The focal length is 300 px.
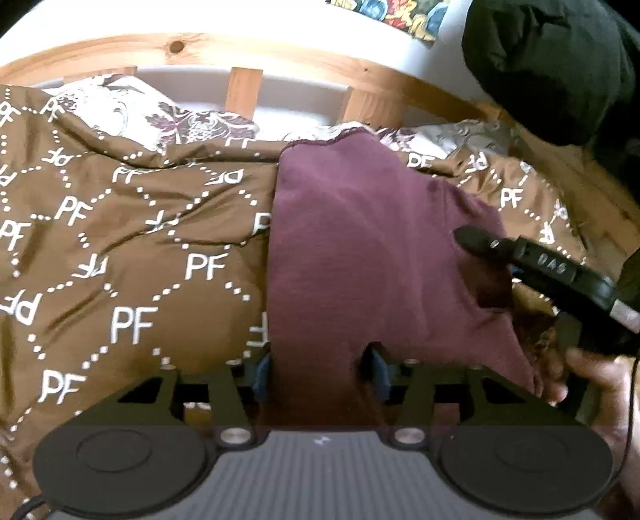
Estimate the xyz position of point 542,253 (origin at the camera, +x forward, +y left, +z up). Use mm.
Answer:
(159, -147, 14)

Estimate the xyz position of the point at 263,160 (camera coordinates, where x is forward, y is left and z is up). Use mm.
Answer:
(284, 61, 118)

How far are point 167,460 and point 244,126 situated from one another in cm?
40.5

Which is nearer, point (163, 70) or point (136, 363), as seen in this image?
point (136, 363)

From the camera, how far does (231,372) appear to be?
94 millimetres

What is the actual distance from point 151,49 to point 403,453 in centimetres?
47.6

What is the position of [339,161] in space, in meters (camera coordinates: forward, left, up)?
(0.233, -0.013, 0.094)

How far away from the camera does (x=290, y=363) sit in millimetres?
132

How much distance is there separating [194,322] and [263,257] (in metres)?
0.081

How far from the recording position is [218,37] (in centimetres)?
28.9

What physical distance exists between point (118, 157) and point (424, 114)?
502 mm

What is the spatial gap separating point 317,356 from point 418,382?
59mm

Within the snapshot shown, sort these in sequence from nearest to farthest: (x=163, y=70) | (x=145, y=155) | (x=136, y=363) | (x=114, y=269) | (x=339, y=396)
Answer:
(x=339, y=396) → (x=136, y=363) → (x=114, y=269) → (x=145, y=155) → (x=163, y=70)

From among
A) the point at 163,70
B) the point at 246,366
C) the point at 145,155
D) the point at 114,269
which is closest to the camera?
the point at 246,366

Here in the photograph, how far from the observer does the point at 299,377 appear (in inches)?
5.14

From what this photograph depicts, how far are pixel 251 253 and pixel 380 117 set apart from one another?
372 mm

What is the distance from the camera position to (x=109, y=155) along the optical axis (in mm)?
232

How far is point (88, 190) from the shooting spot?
20.9cm

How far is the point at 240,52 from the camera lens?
0.316 metres

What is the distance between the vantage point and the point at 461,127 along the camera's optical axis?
0.414 metres

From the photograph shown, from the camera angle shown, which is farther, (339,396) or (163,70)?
(163,70)

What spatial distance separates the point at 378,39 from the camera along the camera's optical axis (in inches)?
15.97
